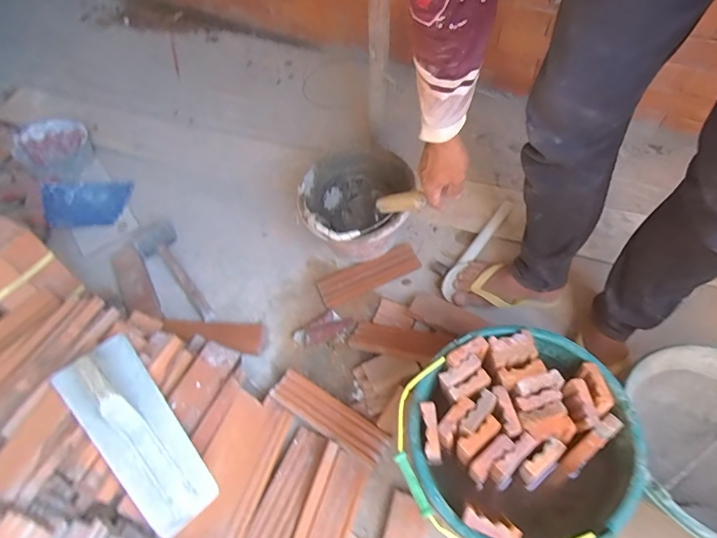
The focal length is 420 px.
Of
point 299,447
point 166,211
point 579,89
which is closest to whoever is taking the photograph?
point 579,89

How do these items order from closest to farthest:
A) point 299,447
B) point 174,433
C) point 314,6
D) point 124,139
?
point 174,433, point 299,447, point 124,139, point 314,6

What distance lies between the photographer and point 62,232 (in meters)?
1.033

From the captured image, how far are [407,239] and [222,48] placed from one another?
1022mm

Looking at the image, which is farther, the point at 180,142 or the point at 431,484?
the point at 180,142

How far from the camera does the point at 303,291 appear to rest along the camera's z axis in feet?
3.139

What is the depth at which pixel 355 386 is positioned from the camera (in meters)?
0.824

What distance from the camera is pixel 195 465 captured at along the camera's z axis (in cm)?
58.0

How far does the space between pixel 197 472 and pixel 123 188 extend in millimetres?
853

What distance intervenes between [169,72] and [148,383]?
1145 millimetres

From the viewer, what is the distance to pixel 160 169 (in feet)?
3.815

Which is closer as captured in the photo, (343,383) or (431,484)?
(431,484)

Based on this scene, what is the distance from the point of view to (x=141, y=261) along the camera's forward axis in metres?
0.978

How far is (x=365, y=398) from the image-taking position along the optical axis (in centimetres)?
79.3

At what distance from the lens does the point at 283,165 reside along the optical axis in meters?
1.166

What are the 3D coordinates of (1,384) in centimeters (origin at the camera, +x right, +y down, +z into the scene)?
(-58.5, 19.0, 68.3)

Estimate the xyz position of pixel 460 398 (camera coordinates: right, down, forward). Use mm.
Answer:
(141, 179, 577)

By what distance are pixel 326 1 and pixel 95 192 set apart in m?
0.909

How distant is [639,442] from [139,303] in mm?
947

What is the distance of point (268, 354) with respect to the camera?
0.879 m

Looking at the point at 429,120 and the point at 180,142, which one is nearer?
the point at 429,120

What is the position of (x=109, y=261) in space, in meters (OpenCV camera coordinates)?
(-0.606, -0.018, 1.012)

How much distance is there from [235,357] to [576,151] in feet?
2.031
